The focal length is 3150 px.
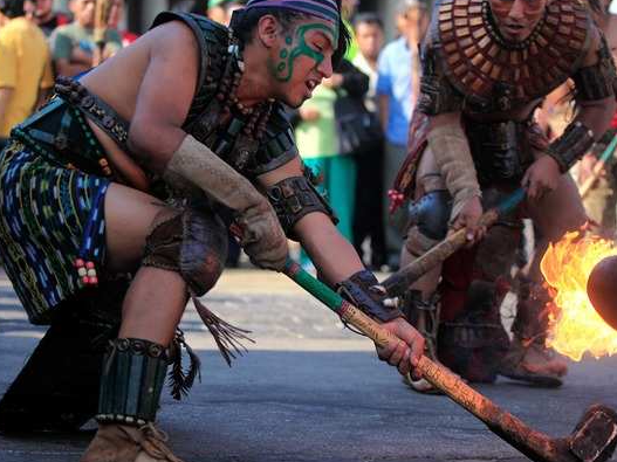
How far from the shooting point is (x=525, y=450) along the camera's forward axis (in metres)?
8.03

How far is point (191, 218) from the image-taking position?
7662 millimetres

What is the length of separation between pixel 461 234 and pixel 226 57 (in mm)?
3193

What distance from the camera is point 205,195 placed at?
25.5 ft

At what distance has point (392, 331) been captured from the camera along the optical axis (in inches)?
320

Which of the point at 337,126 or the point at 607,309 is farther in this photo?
the point at 337,126

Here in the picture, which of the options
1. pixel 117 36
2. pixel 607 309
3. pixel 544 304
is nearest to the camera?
pixel 607 309

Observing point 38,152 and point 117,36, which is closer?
point 38,152

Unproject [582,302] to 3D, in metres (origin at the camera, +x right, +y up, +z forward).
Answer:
(0.91, -0.24, 10.49)

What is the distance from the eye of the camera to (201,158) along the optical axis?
25.3 feet

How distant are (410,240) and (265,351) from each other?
1.45 meters

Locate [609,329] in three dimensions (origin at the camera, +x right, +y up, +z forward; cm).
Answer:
(97, -32, 1014)

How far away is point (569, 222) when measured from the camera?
38.4 feet

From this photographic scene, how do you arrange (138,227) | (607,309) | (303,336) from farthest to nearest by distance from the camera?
(303,336) > (607,309) > (138,227)

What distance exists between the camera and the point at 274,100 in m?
8.32

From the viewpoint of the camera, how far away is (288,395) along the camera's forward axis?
34.4ft

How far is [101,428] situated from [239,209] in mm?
632

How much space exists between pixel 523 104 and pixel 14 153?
3.67 meters

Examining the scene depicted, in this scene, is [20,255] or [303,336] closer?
[20,255]

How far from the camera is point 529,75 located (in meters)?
11.3

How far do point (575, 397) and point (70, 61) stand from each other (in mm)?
9464

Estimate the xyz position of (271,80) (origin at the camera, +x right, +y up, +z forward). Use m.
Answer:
(-0.10, 0.39, 8.15)

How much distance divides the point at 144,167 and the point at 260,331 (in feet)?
21.6
